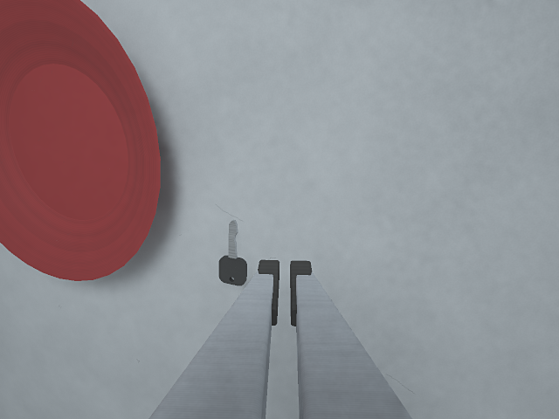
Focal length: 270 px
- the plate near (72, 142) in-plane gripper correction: 166 millimeters left, 42 millimeters up
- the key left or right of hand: Left
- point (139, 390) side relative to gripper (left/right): Left
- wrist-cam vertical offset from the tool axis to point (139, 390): 195 millimeters down
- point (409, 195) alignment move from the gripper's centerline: 71 millimeters right, 18 millimeters up
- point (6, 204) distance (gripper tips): 267 millimeters
